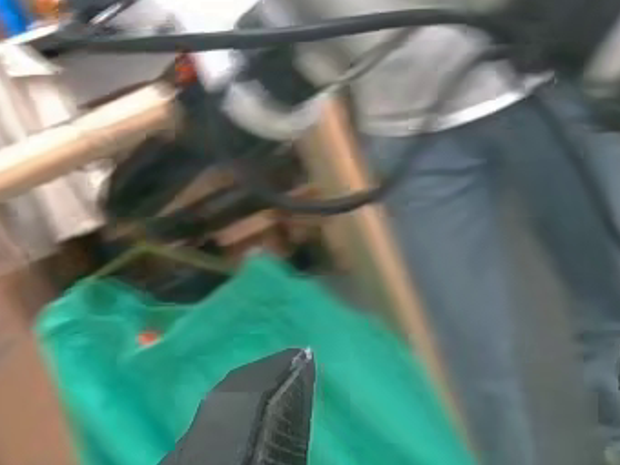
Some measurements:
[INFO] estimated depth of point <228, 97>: 37 cm
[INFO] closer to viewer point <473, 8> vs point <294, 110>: point <473, 8>
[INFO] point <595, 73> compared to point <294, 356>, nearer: point <294, 356>
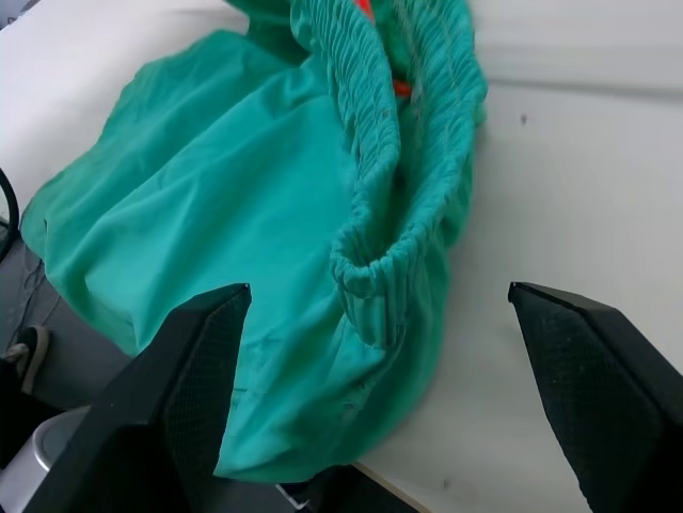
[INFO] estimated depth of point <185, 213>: 17 cm
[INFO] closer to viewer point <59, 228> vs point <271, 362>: point <271, 362>
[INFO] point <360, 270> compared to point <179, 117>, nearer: point <360, 270>
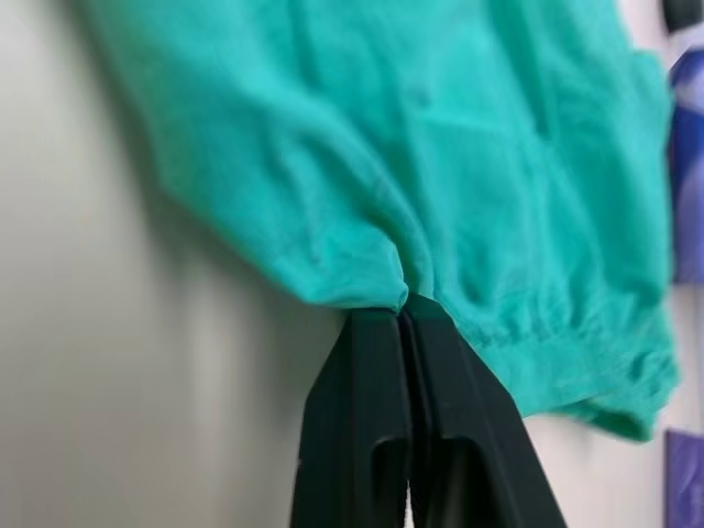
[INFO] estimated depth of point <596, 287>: 16 cm
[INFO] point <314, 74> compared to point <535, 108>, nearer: point <314, 74>
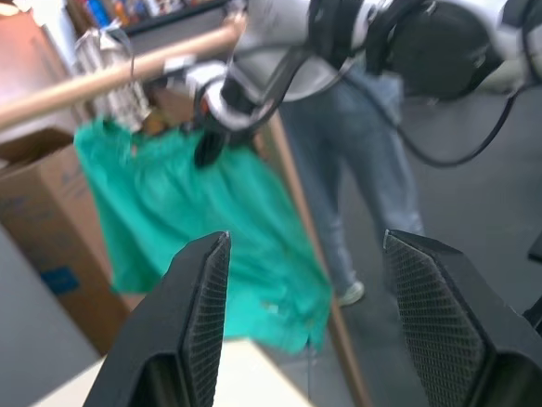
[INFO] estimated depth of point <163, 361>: 6 cm
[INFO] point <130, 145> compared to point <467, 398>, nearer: point <467, 398>
